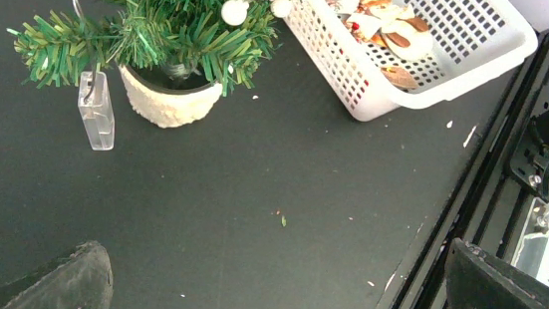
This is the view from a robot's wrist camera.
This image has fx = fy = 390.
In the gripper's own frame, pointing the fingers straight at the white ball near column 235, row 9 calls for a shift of 0.028 m left and 0.035 m up.
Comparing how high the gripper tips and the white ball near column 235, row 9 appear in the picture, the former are lower.
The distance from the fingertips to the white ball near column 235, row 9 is 0.174 m.
